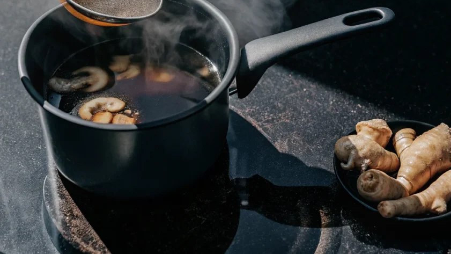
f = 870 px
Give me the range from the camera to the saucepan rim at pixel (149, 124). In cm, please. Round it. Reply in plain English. The estimated depth of the saucepan rim at pixel (149, 124) from the camera is 62 cm.
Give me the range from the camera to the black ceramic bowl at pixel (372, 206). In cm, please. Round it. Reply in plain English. The estimated depth of the black ceramic bowl at pixel (372, 206) from the camera is 70 cm.
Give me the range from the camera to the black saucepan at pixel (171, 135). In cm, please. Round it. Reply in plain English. The estimated depth of the black saucepan at pixel (171, 135) from the camera is 63 cm.
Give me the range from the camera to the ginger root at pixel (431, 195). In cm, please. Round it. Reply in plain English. The estimated depth of the ginger root at pixel (431, 195) from the camera is 69 cm.
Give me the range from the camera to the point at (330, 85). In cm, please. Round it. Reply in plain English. The estimated depth of the point at (330, 85) from the camera is 83 cm.
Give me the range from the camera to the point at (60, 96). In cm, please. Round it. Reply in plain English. The estimated depth of the point at (60, 96) from the camera is 74 cm.
